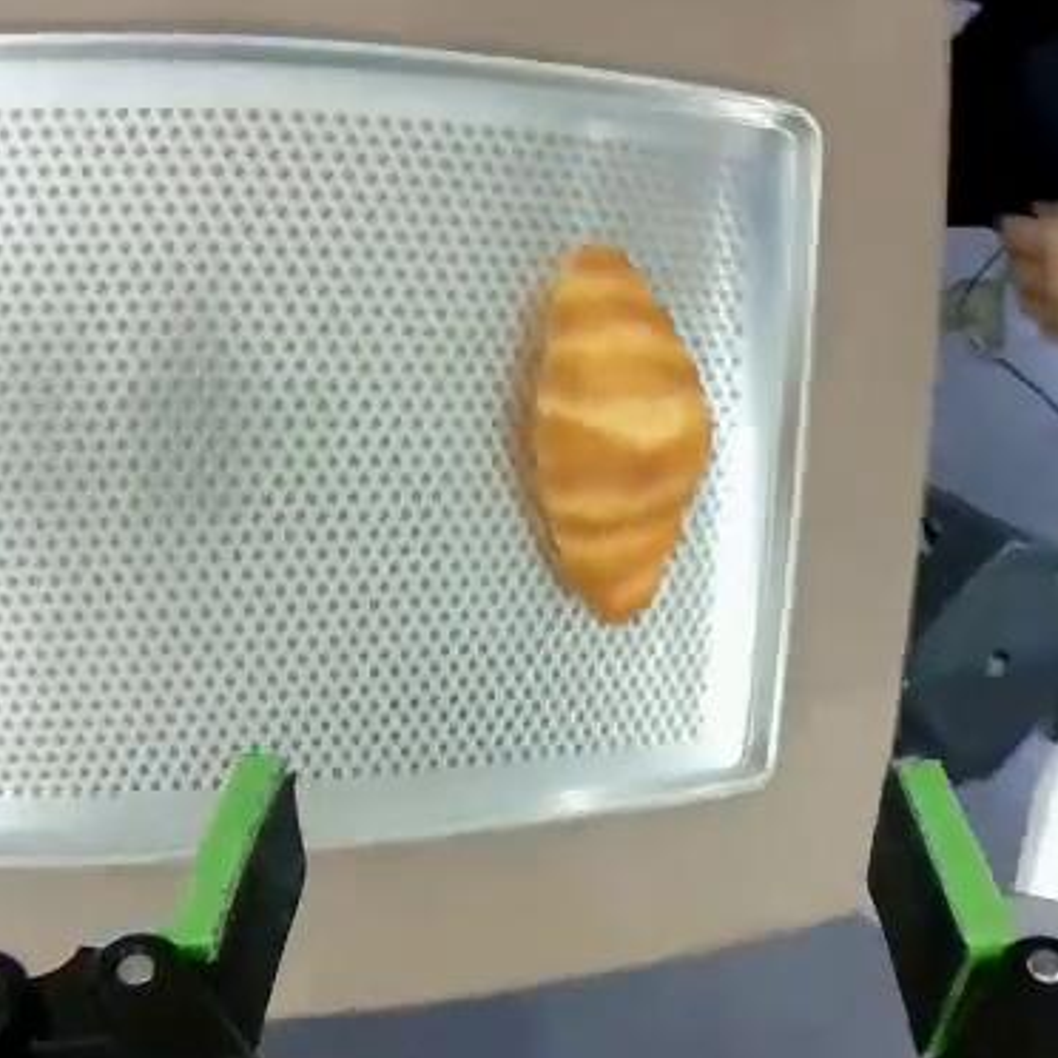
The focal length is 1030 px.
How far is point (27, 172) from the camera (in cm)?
31.7
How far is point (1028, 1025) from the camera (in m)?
0.080
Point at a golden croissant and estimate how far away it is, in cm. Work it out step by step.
Position in the image: (618, 388)
Opposite edges: (620, 251), (620, 621)
Apparent size = 621 - 251 = 370 px
Real size ≈ 14.2 cm
Distance from the camera = focal length × real size / apparent size = 1030 × 14.2 / 370 = 39.5 cm
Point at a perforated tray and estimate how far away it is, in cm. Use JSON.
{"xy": [163, 314], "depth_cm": 34.6}
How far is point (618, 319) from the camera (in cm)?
37.2
